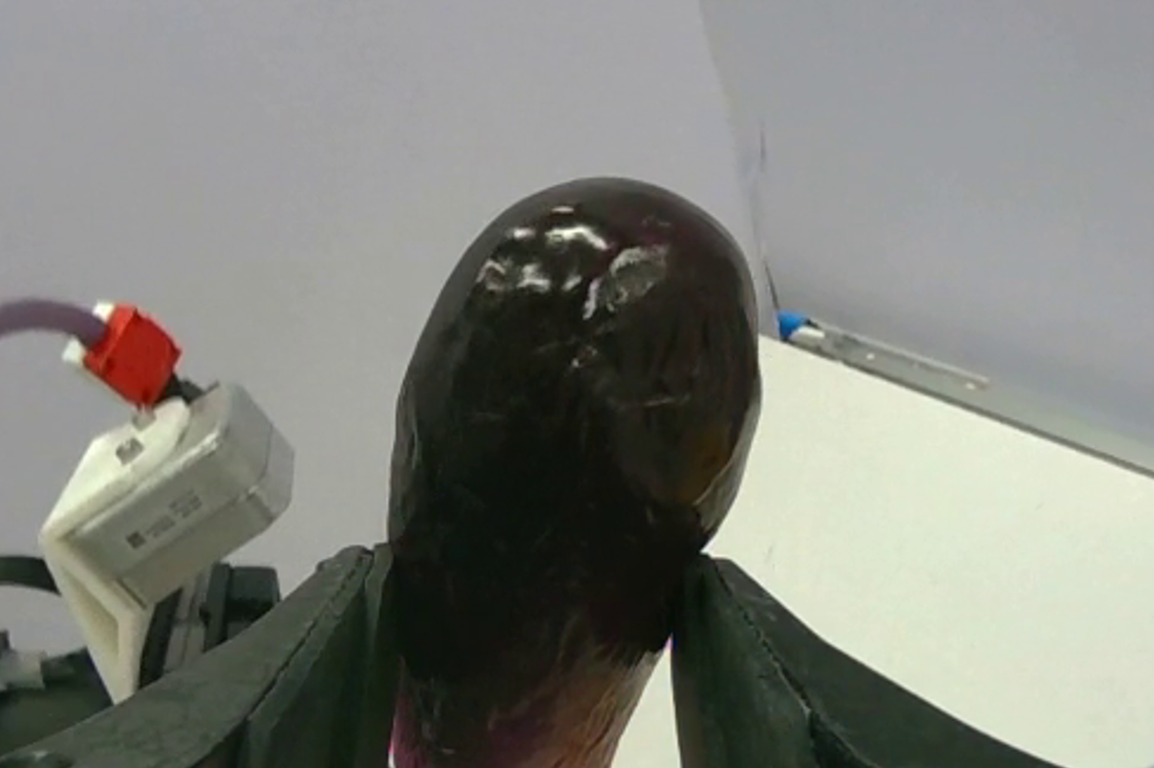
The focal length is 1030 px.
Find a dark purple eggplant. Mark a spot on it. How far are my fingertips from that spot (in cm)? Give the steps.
Where the fingertips would meet: pixel (535, 575), depth: about 14.9 cm
Dark purple eggplant: pixel (574, 427), depth: about 11.4 cm
Ahead = object depth - fingertip depth = 11.4 - 14.9 = -3.5 cm
Right of the fingertips: about 0.5 cm
Down from the fingertips: about -2.1 cm
Distance = sqrt(ahead^2 + right^2 + down^2) = sqrt((-3.5)^2 + 0.5^2 + (-2.1)^2) = 4.1 cm
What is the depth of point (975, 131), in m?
0.65
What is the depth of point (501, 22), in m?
0.69
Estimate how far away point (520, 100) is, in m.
0.72
